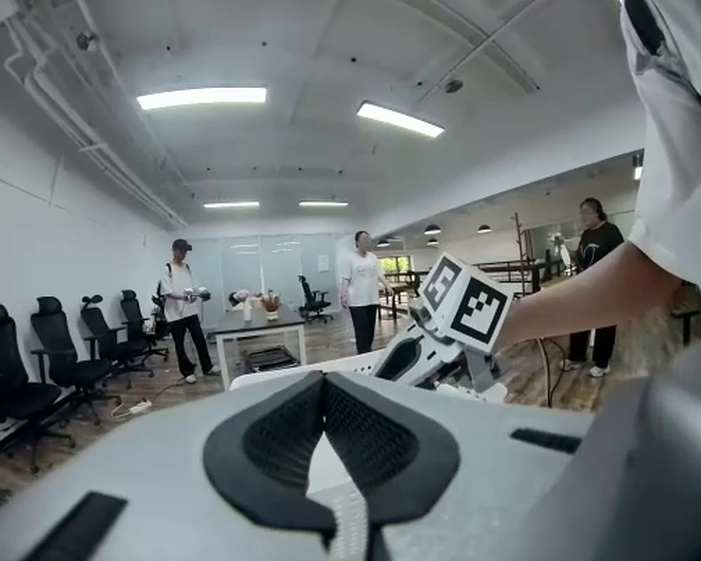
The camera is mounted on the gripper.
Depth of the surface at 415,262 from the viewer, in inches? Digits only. 221.5
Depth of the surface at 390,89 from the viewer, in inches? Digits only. 90.7
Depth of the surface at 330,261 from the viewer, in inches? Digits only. 225.4
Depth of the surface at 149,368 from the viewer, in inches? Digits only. 82.2
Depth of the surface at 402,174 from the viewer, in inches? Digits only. 184.0
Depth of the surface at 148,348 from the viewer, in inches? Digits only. 94.9
